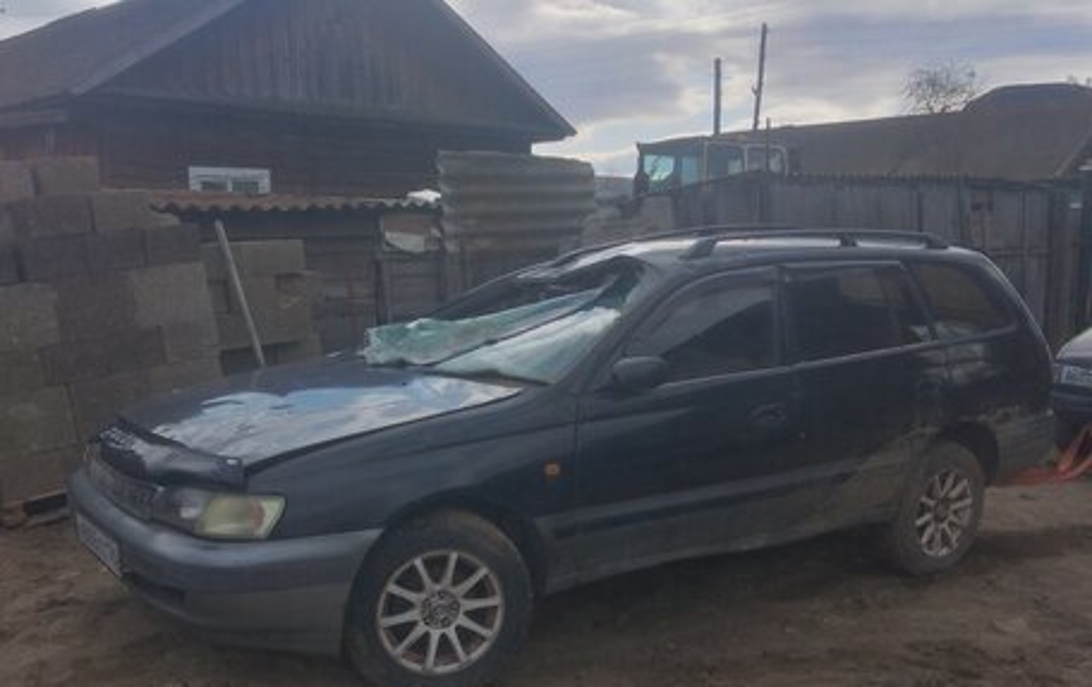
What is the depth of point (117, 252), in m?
6.359
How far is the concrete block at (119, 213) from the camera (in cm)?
641.8
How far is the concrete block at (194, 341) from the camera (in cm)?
673.2
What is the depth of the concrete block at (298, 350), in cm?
786.7
